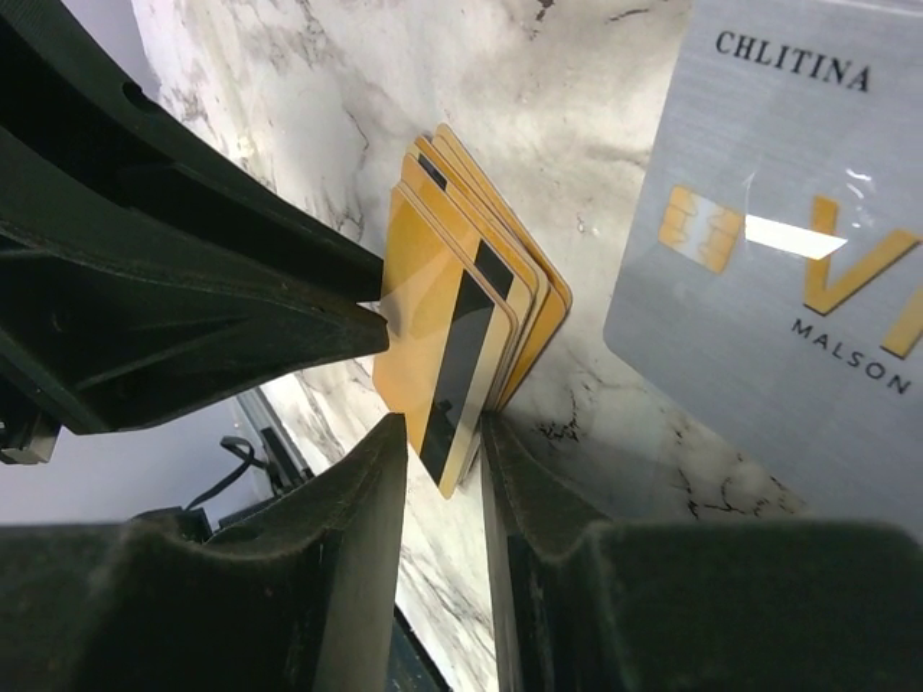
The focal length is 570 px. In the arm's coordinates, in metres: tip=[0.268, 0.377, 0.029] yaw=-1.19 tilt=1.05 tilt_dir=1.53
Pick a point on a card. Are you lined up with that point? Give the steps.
Card: at (450, 323)
Where the gripper would land, going straight down: (464, 415)
Offset right in the image: about -0.005 m
Offset up in the image: about 0.026 m
Image right, in the arm's axes = (cos(yaw), sin(yaw)) = (cos(-1.19), sin(-1.19)) = (0.372, -0.928)
Image up, in the arm's axes = (-sin(yaw), cos(yaw)) = (0.928, 0.372)
Move = offset right * image right + offset up * image up = -0.005 * (0.372, -0.928) + 0.026 * (0.928, 0.372) = (0.022, 0.014) m
New position = tip + move = (0.268, 0.377) + (0.022, 0.014) = (0.290, 0.391) m
Distance to move = sqrt(0.022^2 + 0.014^2) = 0.026 m
Lined up (within 0.02 m)? 0.026 >= 0.02, so no
